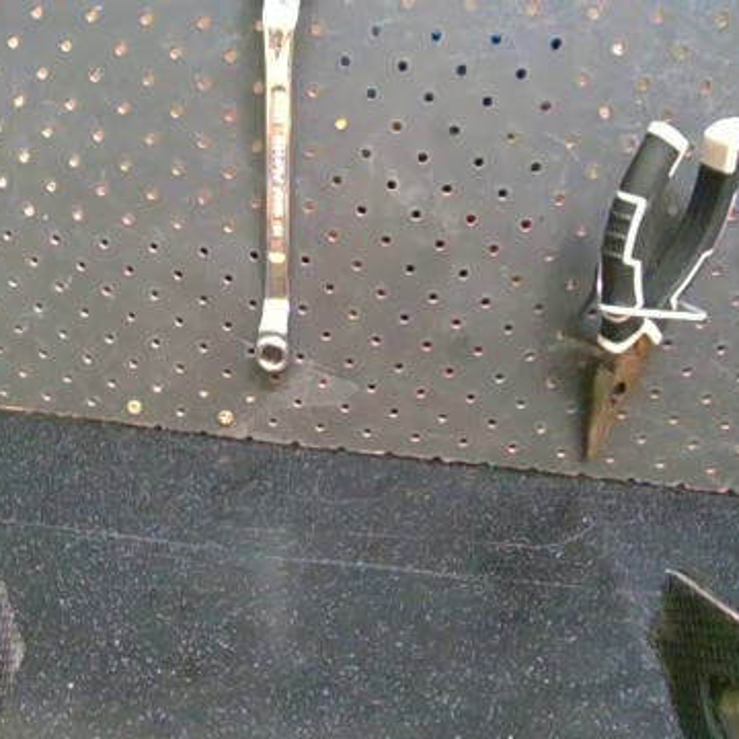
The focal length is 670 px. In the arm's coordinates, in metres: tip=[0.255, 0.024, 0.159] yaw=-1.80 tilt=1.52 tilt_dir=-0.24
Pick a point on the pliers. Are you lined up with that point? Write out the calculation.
Pliers: pixel (653, 247)
Spot straight below the gripper: below the picture
Error right in the picture ≈ 0.138 m
Error up in the picture ≈ 0.229 m
Picture right, in the arm's axes = (cos(yaw), sin(yaw)) = (cos(-1.80), sin(-1.80)) = (-0.227, -0.974)
Picture up, in the arm's axes = (-sin(yaw), cos(yaw)) = (0.974, -0.227)
Move = error right × picture right + error up × picture up = 0.138 × (-0.227, -0.974) + 0.229 × (0.974, -0.227) = (0.192, -0.186) m
New position = tip + move = (0.255, 0.024) + (0.192, -0.186) = (0.447, -0.162) m
Length of the move = √(0.192² + (-0.186)²) = 0.267 m
Lined up (within 0.02 m)? 0.267 ≥ 0.02, so no
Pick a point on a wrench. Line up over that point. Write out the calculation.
Wrench: pixel (276, 187)
Spot straight below the gripper: below the picture
Error right in the picture ≈ -0.036 m
Error up in the picture ≈ 0.246 m
Picture right, in the arm's axes = (cos(yaw), sin(yaw)) = (cos(-1.80), sin(-1.80)) = (-0.227, -0.974)
Picture up, in the arm's axes = (-sin(yaw), cos(yaw)) = (0.974, -0.227)
Move = error right × picture right + error up × picture up = -0.036 × (-0.227, -0.974) + 0.246 × (0.974, -0.227) = (0.248, -0.021) m
New position = tip + move = (0.255, 0.024) + (0.248, -0.021) = (0.503, 0.003) m
Length of the move = √(0.248² + (-0.021)²) = 0.249 m
Lined up before the move (within 0.02 m)? 0.249 ≥ 0.02, so no
